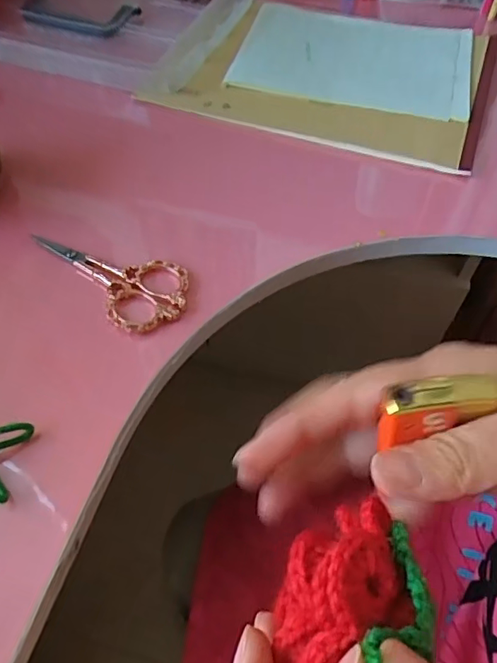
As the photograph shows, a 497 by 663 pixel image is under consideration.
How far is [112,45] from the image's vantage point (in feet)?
1.45

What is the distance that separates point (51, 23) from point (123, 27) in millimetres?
63

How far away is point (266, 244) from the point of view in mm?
787

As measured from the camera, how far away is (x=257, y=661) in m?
0.15

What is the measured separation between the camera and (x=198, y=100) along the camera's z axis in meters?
0.41

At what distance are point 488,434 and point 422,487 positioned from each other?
27 millimetres

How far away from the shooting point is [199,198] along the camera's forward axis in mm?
711

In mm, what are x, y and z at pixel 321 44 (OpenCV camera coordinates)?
(62, -245, 450)

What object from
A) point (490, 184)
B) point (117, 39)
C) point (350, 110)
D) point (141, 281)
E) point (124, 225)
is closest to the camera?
point (141, 281)

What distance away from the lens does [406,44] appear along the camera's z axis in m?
0.44

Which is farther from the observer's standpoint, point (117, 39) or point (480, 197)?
point (480, 197)

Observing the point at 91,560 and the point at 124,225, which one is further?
the point at 91,560

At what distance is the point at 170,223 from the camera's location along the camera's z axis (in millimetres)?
760

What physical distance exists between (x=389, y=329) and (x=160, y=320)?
699 mm

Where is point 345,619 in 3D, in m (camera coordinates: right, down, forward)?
(0.027, 0.080, 0.147)

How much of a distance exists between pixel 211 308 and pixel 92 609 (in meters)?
0.52

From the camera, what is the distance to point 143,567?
0.90 meters

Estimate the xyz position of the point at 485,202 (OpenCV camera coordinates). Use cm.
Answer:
(27.9, -15.3, 62.0)

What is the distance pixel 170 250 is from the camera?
0.80 m

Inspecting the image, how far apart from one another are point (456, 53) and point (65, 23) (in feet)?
1.10

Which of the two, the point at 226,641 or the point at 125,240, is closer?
the point at 226,641

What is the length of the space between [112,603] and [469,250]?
0.81 meters

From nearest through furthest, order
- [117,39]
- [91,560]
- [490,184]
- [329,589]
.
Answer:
1. [329,589]
2. [117,39]
3. [490,184]
4. [91,560]
